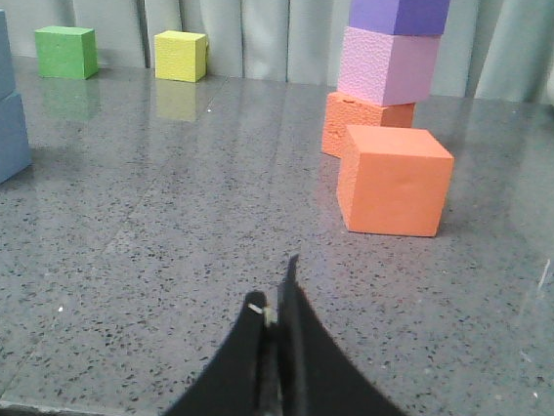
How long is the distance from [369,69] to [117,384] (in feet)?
1.078

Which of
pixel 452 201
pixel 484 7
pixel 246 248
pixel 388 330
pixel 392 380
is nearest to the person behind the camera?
pixel 392 380

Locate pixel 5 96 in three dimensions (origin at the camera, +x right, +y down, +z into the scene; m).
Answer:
(-0.201, -0.083, 0.353)

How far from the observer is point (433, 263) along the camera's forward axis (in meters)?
0.312

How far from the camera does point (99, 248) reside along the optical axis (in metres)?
0.293

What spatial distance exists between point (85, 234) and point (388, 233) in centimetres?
20.3

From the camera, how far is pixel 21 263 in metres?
0.274

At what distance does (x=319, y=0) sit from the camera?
0.701 m

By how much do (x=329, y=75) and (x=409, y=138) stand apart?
0.436 metres

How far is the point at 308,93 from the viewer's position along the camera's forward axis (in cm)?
69.4

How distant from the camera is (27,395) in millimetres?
197

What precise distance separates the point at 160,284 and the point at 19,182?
0.175 meters

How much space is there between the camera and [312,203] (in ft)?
1.225

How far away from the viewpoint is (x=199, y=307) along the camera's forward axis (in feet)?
0.832

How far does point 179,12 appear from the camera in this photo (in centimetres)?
72.1

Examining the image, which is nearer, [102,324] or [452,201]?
[102,324]

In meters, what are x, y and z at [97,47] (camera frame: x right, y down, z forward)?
(-0.278, -0.249, 0.738)

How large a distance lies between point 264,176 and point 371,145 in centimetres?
11.8

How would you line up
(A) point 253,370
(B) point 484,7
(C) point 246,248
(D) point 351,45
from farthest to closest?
(B) point 484,7, (D) point 351,45, (C) point 246,248, (A) point 253,370

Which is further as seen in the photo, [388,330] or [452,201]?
[452,201]

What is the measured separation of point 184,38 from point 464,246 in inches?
19.82

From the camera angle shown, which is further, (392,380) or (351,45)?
(351,45)

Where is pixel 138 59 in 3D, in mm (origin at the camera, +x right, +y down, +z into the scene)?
(-217, -234, 747)
